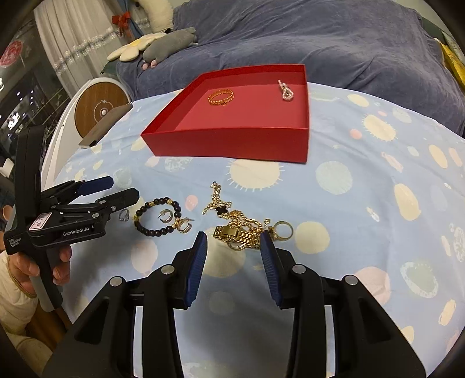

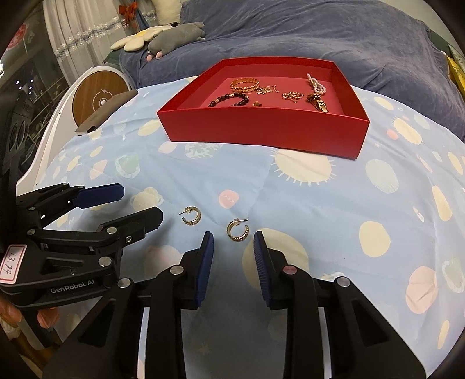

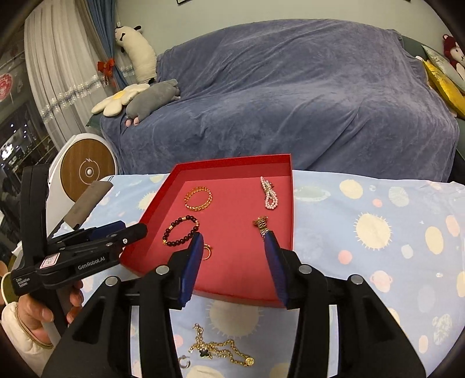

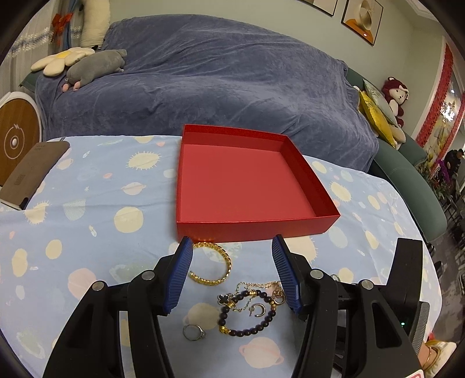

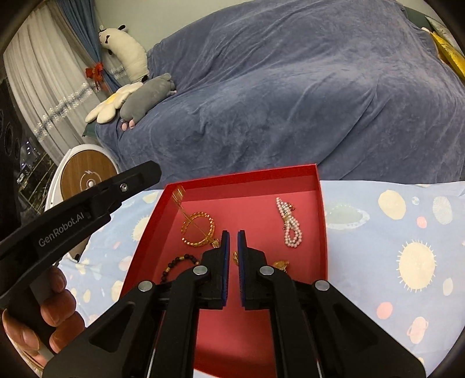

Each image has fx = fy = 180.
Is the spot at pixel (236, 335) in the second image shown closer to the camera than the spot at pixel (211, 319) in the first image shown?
yep
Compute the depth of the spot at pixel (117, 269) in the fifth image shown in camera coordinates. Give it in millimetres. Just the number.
267
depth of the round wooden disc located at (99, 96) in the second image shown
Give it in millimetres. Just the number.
777
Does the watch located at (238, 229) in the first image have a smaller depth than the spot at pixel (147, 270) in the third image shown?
yep
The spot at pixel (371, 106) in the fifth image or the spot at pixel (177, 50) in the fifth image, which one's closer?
spot at pixel (371, 106) in the fifth image
